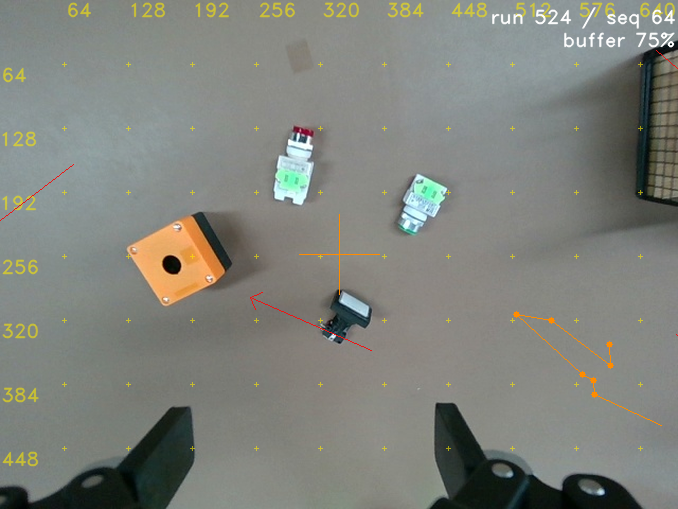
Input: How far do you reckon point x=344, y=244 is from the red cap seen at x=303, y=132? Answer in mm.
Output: 139
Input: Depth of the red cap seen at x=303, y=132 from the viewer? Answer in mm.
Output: 444
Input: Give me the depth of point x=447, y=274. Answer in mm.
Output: 506
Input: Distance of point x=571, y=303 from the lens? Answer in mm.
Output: 513
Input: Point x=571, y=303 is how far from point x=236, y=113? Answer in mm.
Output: 465
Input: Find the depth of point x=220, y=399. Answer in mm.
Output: 567
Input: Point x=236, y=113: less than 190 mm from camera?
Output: No.
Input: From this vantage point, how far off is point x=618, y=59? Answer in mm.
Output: 434
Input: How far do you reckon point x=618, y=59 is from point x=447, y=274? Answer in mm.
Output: 292
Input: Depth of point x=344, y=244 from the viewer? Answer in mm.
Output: 499
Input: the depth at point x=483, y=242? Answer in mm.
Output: 494
